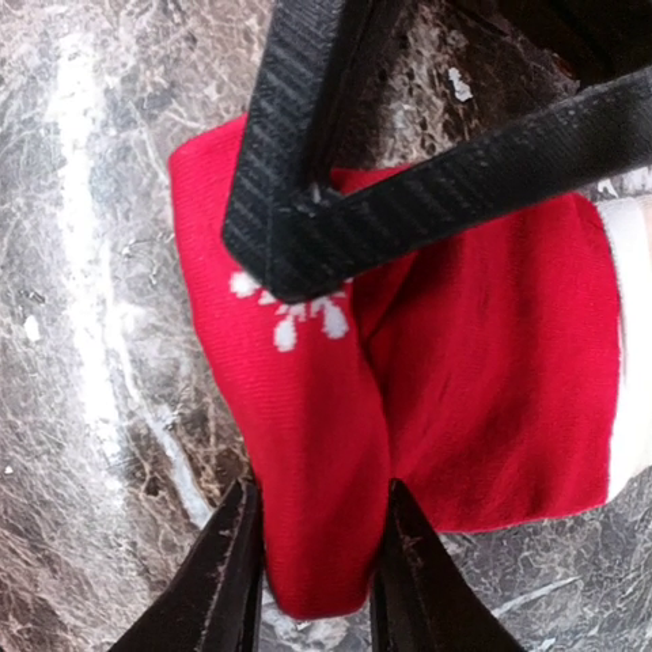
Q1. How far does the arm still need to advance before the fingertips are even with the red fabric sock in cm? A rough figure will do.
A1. Roughly 2 cm.

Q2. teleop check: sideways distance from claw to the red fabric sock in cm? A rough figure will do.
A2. Right 3 cm.

